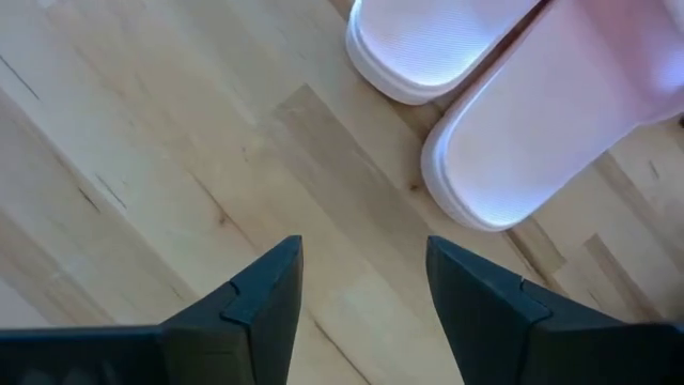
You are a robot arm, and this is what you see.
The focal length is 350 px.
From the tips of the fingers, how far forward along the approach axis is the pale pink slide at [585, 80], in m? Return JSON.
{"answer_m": 0.121}
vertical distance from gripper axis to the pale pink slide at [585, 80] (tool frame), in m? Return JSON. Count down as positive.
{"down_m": -0.046}
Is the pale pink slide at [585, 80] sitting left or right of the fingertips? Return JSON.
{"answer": "right"}
